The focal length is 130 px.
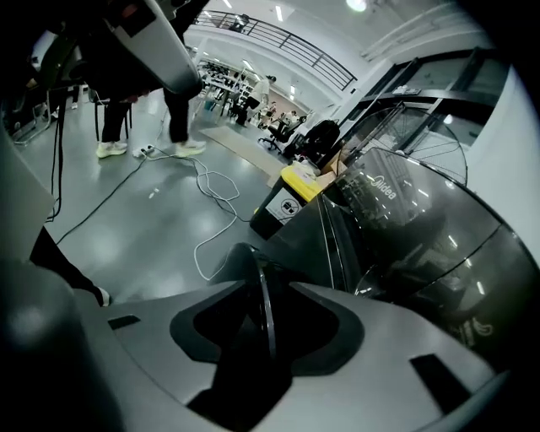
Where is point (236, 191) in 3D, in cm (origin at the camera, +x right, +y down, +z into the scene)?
(-30.2, -29.4, 125.8)

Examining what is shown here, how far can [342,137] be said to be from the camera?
2384 millimetres

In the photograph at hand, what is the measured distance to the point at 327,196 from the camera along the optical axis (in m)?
0.207

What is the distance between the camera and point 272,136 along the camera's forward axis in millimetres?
2965

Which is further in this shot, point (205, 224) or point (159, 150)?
point (159, 150)

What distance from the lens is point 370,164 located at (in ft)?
0.460

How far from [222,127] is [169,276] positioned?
2.780 metres

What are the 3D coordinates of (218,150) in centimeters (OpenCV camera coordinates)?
(-65.9, -95.0, 155.5)

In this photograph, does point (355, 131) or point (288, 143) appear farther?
point (288, 143)

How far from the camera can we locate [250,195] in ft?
4.406

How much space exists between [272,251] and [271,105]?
18.504ft

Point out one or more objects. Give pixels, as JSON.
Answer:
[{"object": "door", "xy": [413, 224]}]

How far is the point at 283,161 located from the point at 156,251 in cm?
303.9

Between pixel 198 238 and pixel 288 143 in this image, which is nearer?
pixel 198 238

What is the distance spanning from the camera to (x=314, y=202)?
22.9 cm

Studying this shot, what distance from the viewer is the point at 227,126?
2392mm

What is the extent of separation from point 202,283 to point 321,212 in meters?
0.721

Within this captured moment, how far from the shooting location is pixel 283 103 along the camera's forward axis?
3830 mm
